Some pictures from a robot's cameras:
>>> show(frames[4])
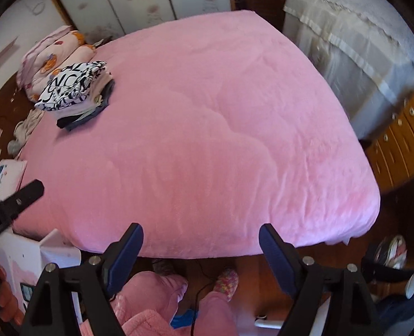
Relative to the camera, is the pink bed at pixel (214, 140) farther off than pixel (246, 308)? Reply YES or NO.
NO
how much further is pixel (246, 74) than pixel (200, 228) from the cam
Close to 206 mm.
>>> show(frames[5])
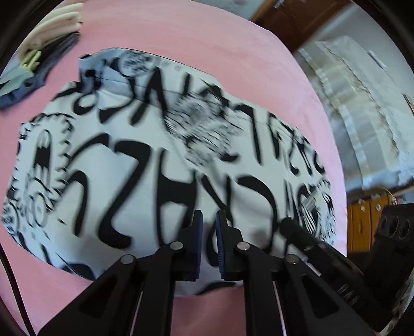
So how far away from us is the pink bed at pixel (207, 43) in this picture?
382 mm or so.
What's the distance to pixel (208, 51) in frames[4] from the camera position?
Looks like 702 mm.
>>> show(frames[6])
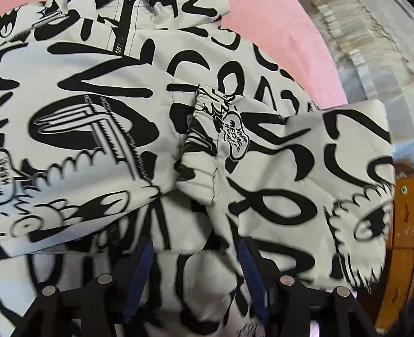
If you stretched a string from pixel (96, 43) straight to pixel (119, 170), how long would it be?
They're about 132 mm apart.
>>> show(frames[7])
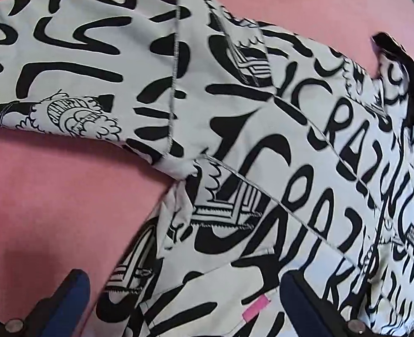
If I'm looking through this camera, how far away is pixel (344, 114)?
Looks like 329 mm.
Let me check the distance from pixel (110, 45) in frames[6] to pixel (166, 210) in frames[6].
Around 171 mm.
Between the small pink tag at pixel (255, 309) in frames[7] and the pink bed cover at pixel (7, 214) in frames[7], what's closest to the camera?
Going with the pink bed cover.
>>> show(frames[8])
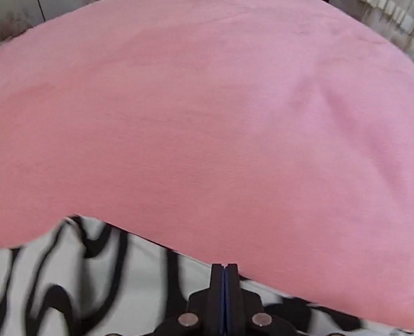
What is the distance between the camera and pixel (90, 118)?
That's 224 mm.
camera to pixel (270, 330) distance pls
65 mm, roughly.
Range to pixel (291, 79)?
It's about 220 mm away.
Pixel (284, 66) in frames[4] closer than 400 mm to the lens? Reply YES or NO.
NO
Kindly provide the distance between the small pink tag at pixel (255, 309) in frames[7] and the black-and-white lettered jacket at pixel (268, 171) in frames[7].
Looks like 157 mm.
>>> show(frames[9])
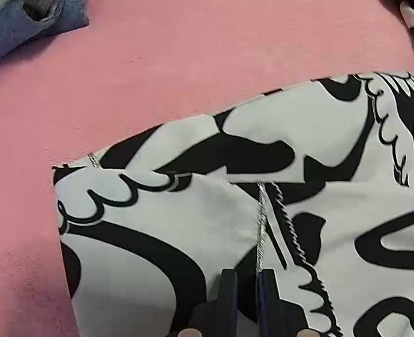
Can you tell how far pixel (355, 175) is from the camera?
Estimated at 164 mm.
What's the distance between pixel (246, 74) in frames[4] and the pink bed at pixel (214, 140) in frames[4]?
It comes to 334 mm.
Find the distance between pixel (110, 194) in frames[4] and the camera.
Pixel (110, 194) in frames[4] sits about 431 mm away.
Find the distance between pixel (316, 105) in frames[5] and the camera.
Close to 566 mm.
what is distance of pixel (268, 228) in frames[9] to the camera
Roughly 145 mm.
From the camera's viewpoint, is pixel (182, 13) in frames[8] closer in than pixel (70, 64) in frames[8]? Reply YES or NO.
NO
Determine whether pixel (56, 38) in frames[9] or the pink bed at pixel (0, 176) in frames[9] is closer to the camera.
It's the pink bed at pixel (0, 176) in frames[9].
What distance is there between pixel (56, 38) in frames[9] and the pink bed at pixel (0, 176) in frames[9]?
Around 106 mm, point to point.
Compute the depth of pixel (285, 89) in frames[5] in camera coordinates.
That's 458 mm.
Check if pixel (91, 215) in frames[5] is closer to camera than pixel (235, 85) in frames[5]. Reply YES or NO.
YES
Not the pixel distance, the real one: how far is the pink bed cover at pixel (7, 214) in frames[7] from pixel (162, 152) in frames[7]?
Just about 166 mm.
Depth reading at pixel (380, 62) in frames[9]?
Maybe 215 mm.
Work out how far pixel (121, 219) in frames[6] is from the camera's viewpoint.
Approximately 151 mm.
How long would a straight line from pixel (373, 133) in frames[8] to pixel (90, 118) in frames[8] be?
That's roughly 256 mm.
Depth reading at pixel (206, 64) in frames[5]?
332 mm, roughly.
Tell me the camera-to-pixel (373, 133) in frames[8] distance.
Estimated at 166 mm.
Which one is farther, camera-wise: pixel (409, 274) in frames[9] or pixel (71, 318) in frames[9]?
Pixel (409, 274) in frames[9], it's more distant.
